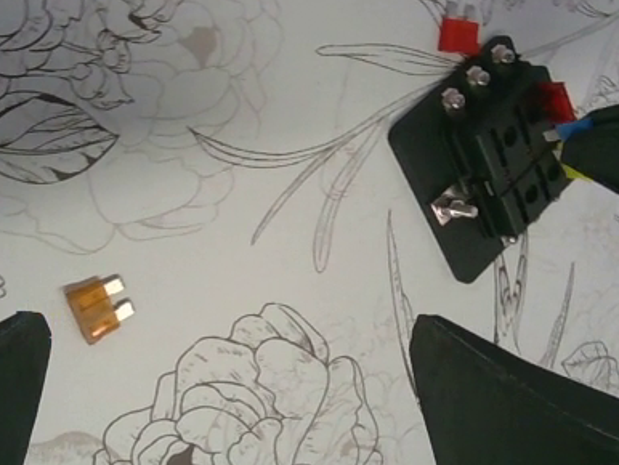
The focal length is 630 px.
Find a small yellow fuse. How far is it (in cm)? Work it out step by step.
Pixel: (90, 297)
Edge pixels: (90, 279), (112, 331)
Size in pixels = sqrt((112 - 90)^2 + (331 - 279)^2) = 56 px
Real size: about 1.9 cm
Distance = focal length * real size / size in pixels = 630 * 1.9 / 56 = 21.4 cm
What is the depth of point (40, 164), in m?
0.191
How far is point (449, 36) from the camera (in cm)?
24.7
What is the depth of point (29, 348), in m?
0.136
